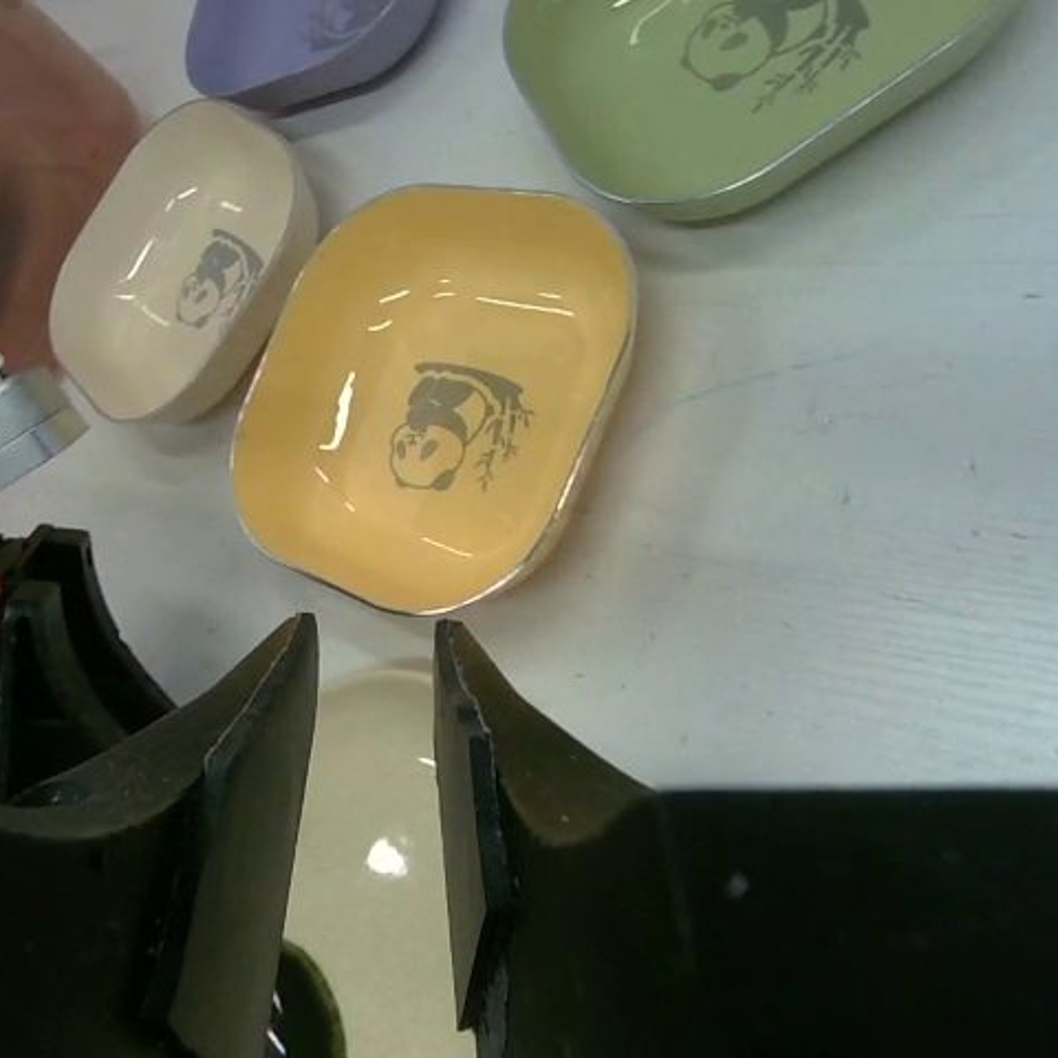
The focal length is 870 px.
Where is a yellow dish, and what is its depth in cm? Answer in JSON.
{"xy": [437, 386], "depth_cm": 32.3}
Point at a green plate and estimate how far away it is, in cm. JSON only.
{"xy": [686, 109], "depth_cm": 29.2}
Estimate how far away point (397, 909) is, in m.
0.279
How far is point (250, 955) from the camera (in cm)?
9.2
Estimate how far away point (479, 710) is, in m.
0.100
